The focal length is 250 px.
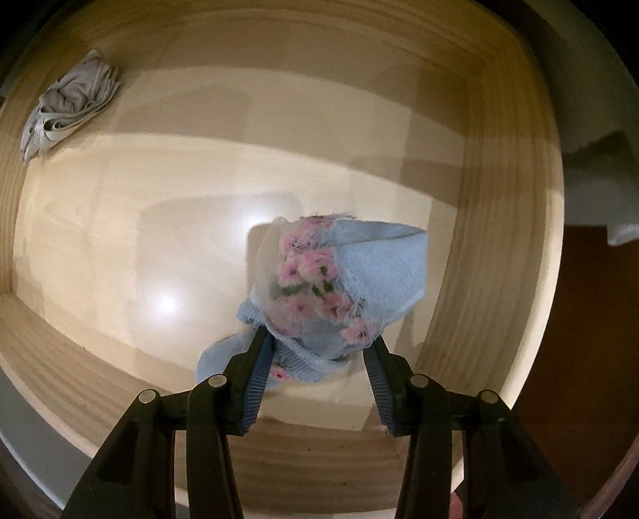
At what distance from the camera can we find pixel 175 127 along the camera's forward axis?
0.399 feet

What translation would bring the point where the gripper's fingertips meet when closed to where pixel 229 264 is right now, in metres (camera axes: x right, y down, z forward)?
(-0.052, -0.040, 0.010)

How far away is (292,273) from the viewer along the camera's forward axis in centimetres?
9.9

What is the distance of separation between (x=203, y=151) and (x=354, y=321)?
13.0 centimetres

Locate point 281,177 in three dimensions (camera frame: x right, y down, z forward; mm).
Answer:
(-19, -54, 135)

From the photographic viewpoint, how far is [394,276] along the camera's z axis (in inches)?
3.89

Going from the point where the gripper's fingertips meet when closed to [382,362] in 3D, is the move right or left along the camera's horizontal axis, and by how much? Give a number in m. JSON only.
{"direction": "right", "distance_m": 0.025}

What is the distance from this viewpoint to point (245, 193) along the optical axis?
13.4 cm

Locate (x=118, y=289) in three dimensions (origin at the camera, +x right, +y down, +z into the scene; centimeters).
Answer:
(-14.0, 1.4, 13.3)

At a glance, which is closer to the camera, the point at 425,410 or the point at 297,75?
the point at 425,410

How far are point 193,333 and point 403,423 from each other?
134 mm

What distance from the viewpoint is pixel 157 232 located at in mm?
131

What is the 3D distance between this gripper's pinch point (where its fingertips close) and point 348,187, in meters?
0.088

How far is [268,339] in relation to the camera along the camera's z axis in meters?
0.105

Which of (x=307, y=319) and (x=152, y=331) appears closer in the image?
(x=307, y=319)

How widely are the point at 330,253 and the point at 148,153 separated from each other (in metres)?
0.140

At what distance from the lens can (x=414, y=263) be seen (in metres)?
0.100

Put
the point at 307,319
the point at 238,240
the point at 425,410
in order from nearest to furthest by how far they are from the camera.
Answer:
the point at 425,410, the point at 307,319, the point at 238,240

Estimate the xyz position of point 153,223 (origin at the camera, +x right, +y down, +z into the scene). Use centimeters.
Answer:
(-10.2, -3.0, 13.0)

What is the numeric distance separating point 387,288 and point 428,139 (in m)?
0.115

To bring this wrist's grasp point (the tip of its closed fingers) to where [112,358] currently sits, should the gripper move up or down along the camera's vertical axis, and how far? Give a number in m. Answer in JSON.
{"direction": "down", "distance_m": 0.036}

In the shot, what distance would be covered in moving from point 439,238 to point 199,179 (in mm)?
158

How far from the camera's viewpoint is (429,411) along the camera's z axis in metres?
0.060

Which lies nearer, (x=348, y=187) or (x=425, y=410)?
(x=425, y=410)

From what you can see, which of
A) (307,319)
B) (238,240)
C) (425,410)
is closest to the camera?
(425,410)

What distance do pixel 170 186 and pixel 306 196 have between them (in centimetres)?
8.7

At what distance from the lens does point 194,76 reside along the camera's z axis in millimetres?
116
